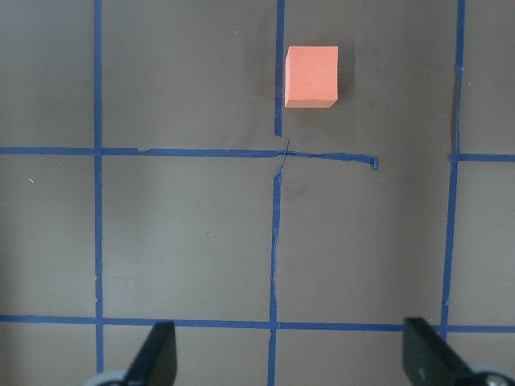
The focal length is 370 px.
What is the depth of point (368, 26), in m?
0.48
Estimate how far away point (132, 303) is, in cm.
51.5
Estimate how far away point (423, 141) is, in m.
0.49
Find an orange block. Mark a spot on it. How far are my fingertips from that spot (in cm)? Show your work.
Where the fingertips would meet: pixel (287, 328), depth ≈ 16.0 cm
Orange block: pixel (311, 66), depth ≈ 42.9 cm
Ahead = object depth − fingertip depth = 42.9 − 16.0 = 26.9 cm
Right of the fingertips ≈ 4.9 cm
Down from the fingertips ≈ -20.5 cm
Distance = √(ahead² + right² + down²) = √(26.9² + 4.9² + (-20.5)²) = 34.2 cm
